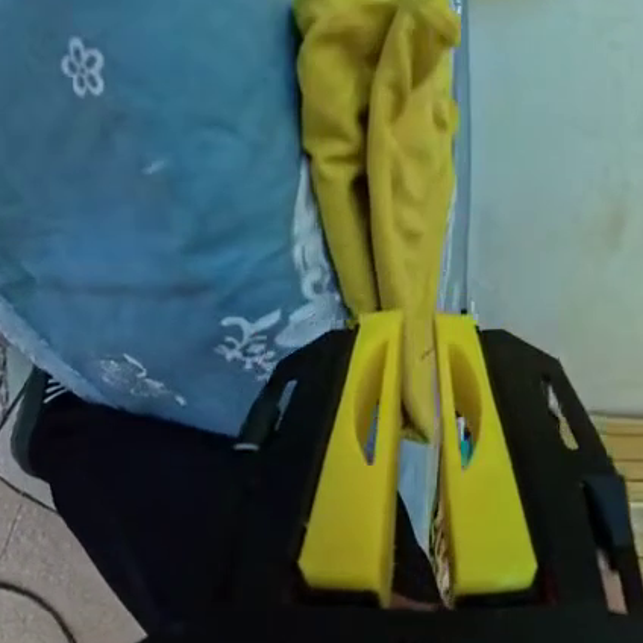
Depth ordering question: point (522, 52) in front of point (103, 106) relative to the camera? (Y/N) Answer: N
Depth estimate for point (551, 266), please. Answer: The depth of point (551, 266) is 159.1 centimetres.
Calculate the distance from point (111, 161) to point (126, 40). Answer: The Euclidean distance from point (111, 161) to point (126, 40) measures 6.1 centimetres.
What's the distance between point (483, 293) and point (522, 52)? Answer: From point (483, 293) to point (522, 52) it is 106.9 centimetres.
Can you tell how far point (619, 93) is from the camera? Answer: The camera sees point (619, 93) at a depth of 99.7 centimetres.
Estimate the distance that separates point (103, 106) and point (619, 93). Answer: Point (103, 106) and point (619, 93) are 144.3 centimetres apart.
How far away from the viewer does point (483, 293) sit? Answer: The estimated depth of point (483, 293) from the camera is 183.3 centimetres.
